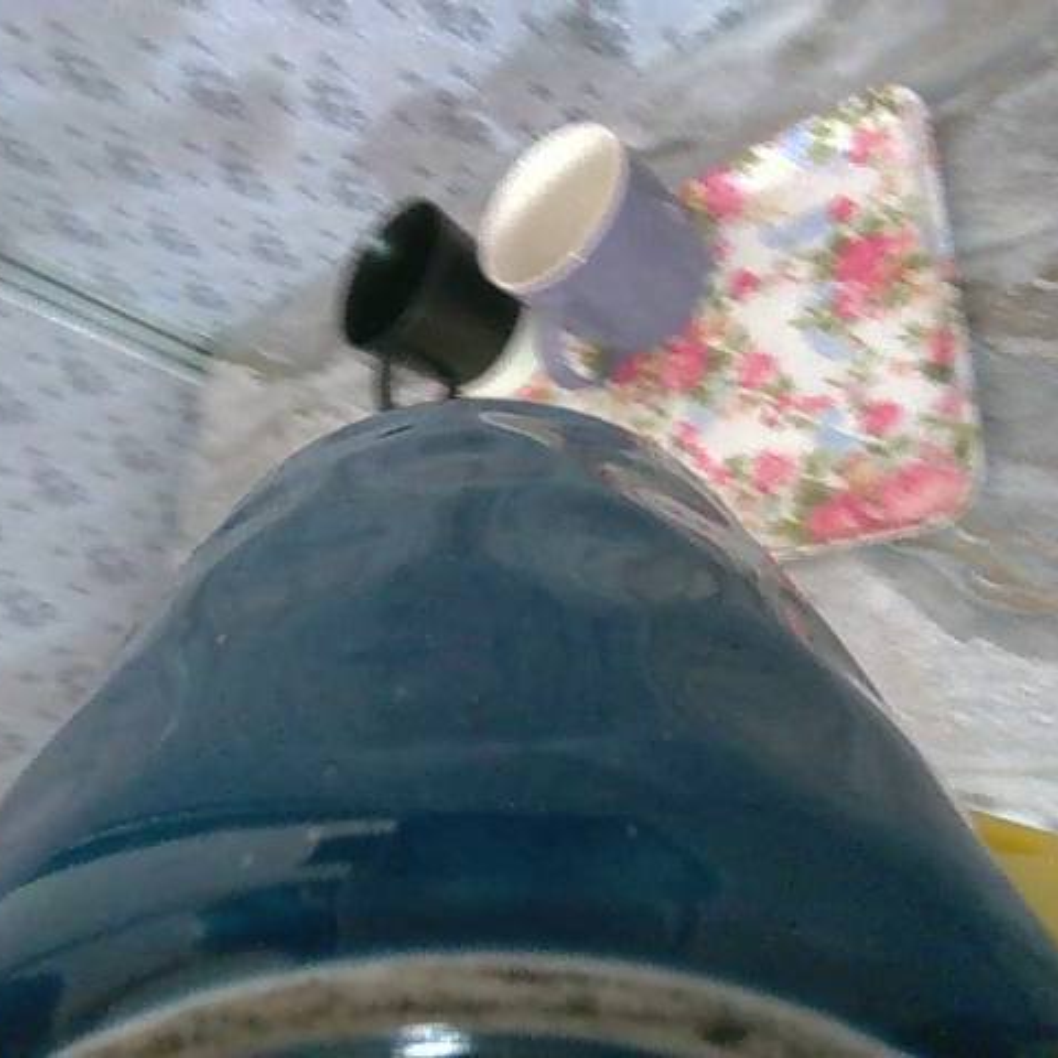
Camera depth of the dark blue mug near (477, 754) relative to the lilac mug near (620, 270): closer.
Considering only the image's vertical axis, the way the lilac mug near (620, 270) lies from the dark blue mug near (477, 754) is up.
